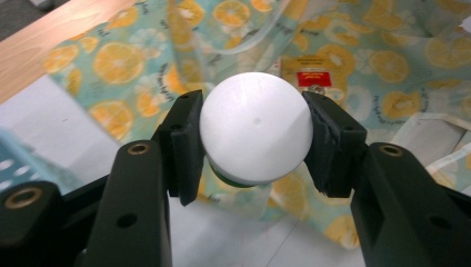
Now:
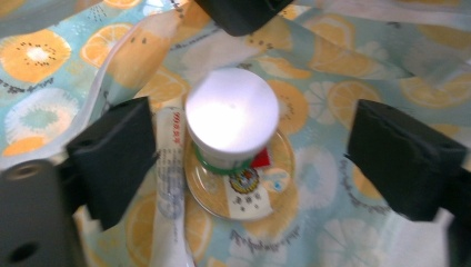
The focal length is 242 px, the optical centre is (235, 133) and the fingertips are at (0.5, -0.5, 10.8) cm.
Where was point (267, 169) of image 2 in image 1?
[329, 88]
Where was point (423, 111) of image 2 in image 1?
[439, 72]
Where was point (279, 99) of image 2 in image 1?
[336, 56]
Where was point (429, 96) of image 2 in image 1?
[445, 60]
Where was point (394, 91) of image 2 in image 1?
[418, 59]
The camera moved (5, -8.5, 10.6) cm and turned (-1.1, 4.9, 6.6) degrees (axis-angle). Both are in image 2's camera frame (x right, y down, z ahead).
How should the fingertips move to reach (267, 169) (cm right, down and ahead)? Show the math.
In image 1: (329, 88)
Lens distortion: small
Corrected for the turn = (329, 88) rotated by (1.1, -4.9, -6.6) degrees = (300, 75)
Shift in y = 75 - 169 = -94 px
Pixels from centre = 75 - 133 = -58 px
Depth = (focal length * move down - pixels from centre * move ahead) / shift = (242 * (-8.5) - (-58) * 10.6) / (-94) = (-2057 - (-614.8)) / (-94) = -1442.2 / (-94) = 15.3 cm
Right of the camera = (x - centre x) * depth / focal length = (267 - 235) * 15.3 / 242 = 2.0 cm
Down from the camera = (y - centre y) * depth / focal length = (169 - 133) * 15.3 / 242 = 2.3 cm
From the fingertips = (right, down, depth) - fingertips = (2.0, 2.3, 15.3) - (0.5, -0.5, 10.8) = (1.5, 2.8, 4.5) cm
Between the fingers? no
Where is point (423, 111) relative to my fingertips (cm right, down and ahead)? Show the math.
In image 1: (439, 72)
Lens distortion: small
Corrected for the turn = (439, 72) rotated by (1.1, -4.9, -6.6) degrees = (399, 50)
Shift in y = 50 - 111 = -61 px
Pixels from centre = 50 - 133 = -83 px
Depth = (focal length * move down - pixels from centre * move ahead) / shift = (242 * (-8.5) - (-83) * 10.6) / (-61) = (-2057 - (-879.8)) / (-61) = -1177.2 / (-61) = 19.3 cm
Right of the camera: about 15.2 cm
Down from the camera: about -1.8 cm
From the fingertips = (right, down, depth) - fingertips = (15.2, -1.8, 19.3) - (0.5, -0.5, 10.8) = (14.7, -1.3, 8.5) cm
Between the fingers? no
